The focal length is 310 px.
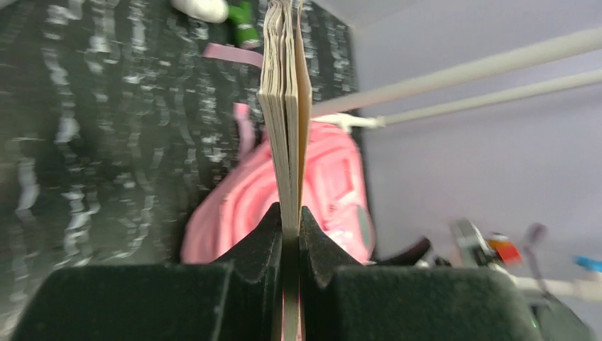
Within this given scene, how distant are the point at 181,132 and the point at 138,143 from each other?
63 millimetres

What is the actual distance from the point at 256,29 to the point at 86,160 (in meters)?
0.38

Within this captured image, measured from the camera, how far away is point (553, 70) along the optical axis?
2.162ft

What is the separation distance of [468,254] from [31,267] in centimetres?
44.6

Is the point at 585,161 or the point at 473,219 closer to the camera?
the point at 585,161

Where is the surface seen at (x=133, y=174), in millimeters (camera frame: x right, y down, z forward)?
(-195, 1, 368)

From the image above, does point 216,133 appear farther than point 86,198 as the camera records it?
Yes

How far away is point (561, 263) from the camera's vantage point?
0.67m

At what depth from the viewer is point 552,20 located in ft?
2.18

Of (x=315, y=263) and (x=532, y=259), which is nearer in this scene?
(x=315, y=263)

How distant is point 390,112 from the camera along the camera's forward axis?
88.2 centimetres

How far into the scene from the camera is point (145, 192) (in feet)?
1.23

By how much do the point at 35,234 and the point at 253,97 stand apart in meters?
0.36

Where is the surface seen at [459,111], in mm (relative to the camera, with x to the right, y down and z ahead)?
(416, -156, 773)

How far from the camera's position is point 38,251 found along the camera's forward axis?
0.954 ft

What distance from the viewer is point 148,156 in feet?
1.26

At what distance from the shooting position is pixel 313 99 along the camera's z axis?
0.70m

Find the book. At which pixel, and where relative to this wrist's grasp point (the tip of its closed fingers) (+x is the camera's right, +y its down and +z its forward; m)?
(285, 107), offset (0.000, -0.037, -0.060)

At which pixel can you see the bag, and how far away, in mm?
[334,178], 580 mm
